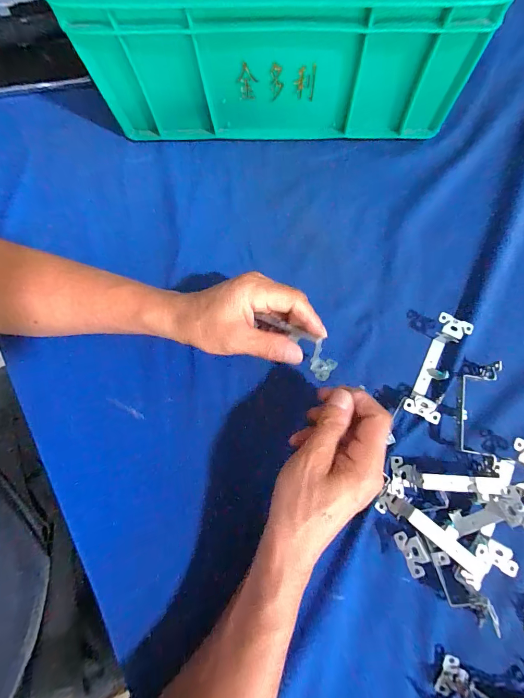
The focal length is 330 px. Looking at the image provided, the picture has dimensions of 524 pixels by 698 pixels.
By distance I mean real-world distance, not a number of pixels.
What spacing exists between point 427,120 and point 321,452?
40.4 centimetres

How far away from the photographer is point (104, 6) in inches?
10.61

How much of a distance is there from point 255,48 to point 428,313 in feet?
1.015

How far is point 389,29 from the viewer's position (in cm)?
27.8

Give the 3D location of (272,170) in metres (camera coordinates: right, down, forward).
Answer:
(0.016, -0.222, 0.401)

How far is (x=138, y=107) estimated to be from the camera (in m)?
0.371

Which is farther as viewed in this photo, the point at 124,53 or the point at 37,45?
the point at 37,45

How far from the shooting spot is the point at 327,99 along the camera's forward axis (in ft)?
1.157

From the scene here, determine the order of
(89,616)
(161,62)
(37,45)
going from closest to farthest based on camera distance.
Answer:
(161,62), (89,616), (37,45)

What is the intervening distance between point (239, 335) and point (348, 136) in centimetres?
30.4

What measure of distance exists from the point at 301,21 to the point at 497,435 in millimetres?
418

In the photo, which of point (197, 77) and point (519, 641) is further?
point (197, 77)

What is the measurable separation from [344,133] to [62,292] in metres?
0.364

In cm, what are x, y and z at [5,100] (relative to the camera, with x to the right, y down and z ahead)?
(-32.1, -31.4, 42.8)

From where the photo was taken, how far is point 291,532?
9.12 inches

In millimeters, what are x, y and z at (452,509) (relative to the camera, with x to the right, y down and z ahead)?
(170, 141, 282)

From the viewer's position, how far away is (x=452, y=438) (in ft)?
1.011

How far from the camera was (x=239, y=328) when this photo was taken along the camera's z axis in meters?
0.279

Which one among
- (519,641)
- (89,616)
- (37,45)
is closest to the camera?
(519,641)

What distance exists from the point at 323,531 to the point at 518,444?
0.638ft

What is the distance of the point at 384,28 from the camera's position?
27.8 centimetres

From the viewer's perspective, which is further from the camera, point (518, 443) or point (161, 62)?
point (161, 62)

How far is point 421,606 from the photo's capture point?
0.913 ft
